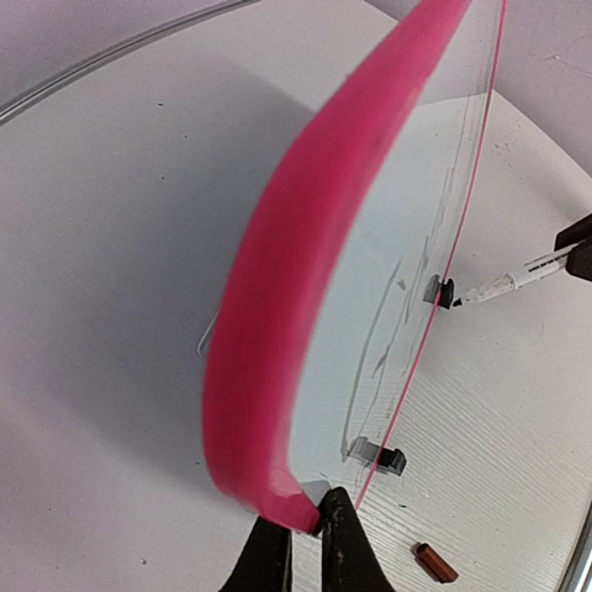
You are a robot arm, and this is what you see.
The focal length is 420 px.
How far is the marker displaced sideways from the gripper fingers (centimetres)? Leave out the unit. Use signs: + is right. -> +12.4
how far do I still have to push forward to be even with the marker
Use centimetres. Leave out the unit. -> 11.9
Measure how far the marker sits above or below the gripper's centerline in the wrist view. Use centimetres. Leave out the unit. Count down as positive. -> -1.5
